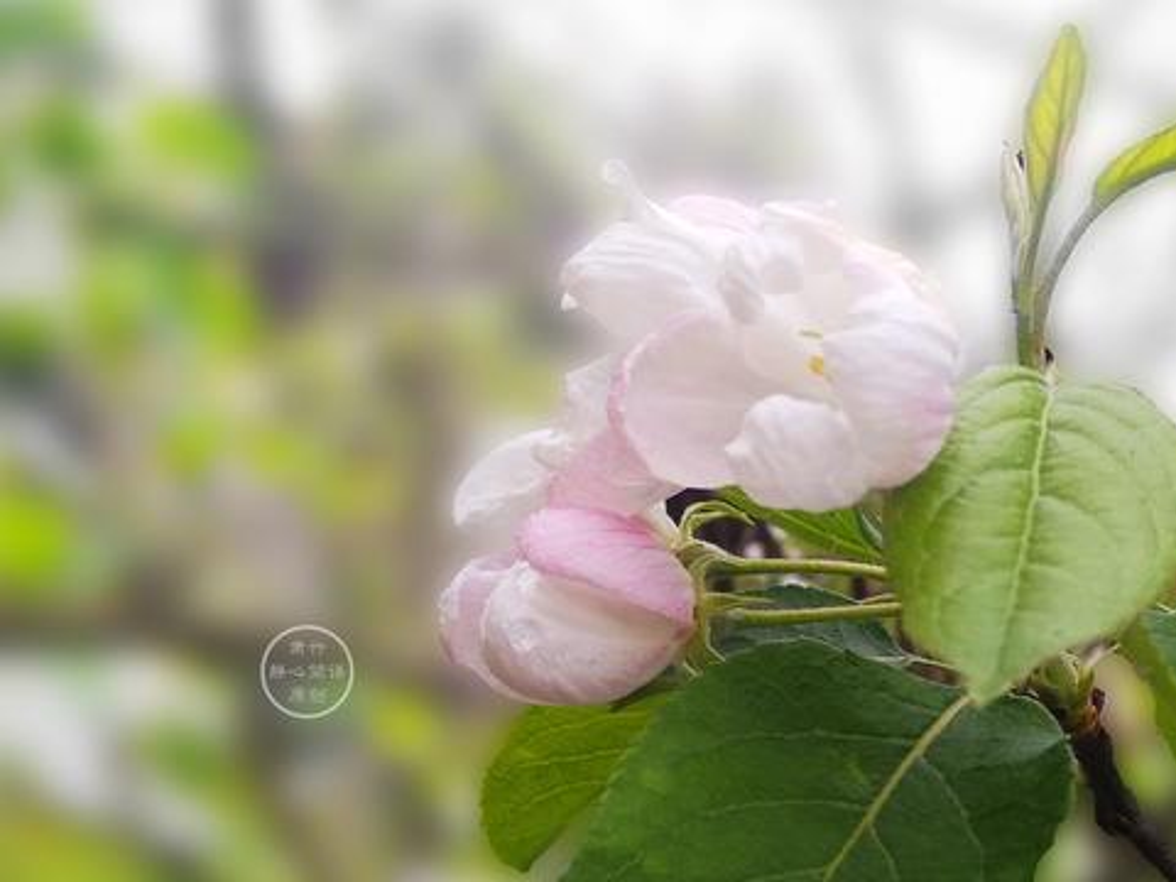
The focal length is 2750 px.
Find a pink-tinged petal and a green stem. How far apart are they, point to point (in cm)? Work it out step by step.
Pink-tinged petal: at (572, 640), depth: about 29.8 cm
Green stem: at (795, 567), depth: about 32.4 cm
Gap across the image: about 2.5 cm
Depth gap = 32.4 - 29.8 = 2.6 cm
Distance = sqrt(gap across the image^2 + depth gap^2) = sqrt(2.5^2 + 2.6^2) = 3.6 cm
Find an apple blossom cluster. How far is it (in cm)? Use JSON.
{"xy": [692, 410], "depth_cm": 29.5}
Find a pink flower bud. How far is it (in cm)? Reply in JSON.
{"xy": [572, 611], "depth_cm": 29.9}
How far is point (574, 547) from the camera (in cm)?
29.9
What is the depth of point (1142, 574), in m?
0.273
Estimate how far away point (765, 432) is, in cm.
28.4
